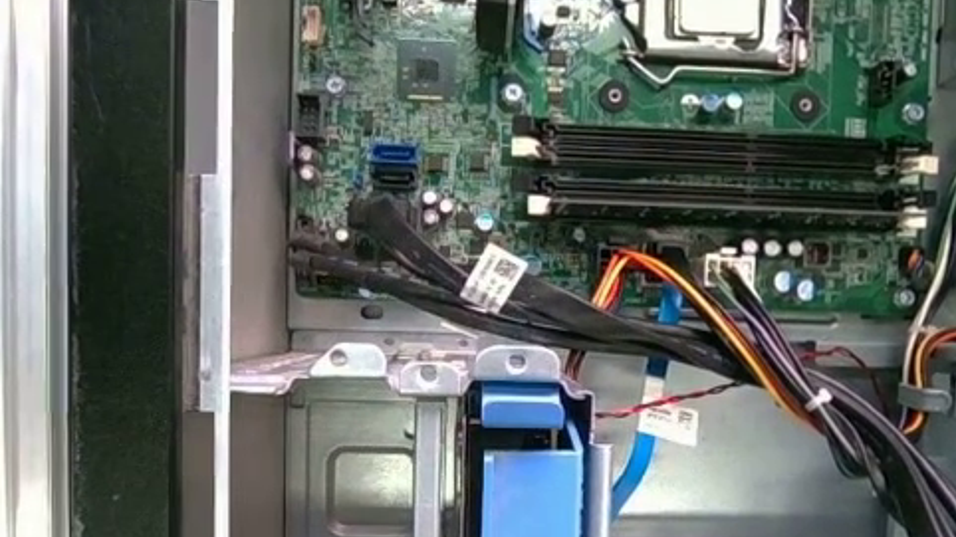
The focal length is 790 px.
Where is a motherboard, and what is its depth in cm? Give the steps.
Pixel: (580, 66)
Edges: (297, 84), (929, 95)
Size in pixels = √((929 − 297)² + (95 − 84)²) = 632 px
Physical size ≈ 24.4 cm
Depth = focal length × physical size ÷ size in pixels = 790 × 24.4 ÷ 632 = 30.5 cm
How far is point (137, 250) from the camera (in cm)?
13.9
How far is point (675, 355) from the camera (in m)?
0.253
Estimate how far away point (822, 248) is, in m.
0.300
